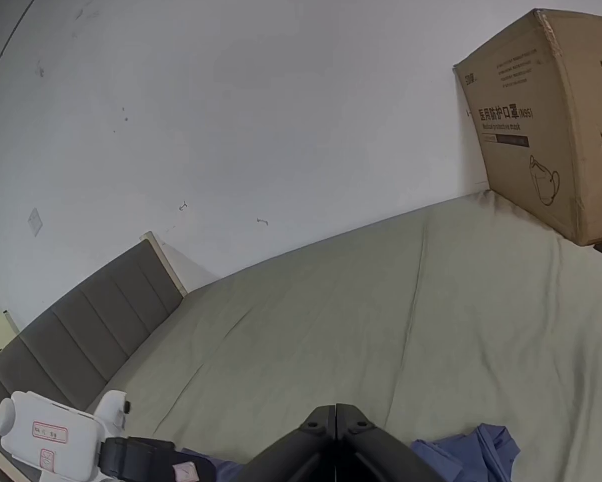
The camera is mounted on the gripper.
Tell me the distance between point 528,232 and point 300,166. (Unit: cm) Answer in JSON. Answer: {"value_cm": 82.5}
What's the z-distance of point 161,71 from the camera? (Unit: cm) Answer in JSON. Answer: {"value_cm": 106.3}
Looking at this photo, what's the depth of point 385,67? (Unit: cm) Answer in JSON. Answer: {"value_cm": 90.6}
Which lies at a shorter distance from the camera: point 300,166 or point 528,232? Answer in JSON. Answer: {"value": "point 528,232"}
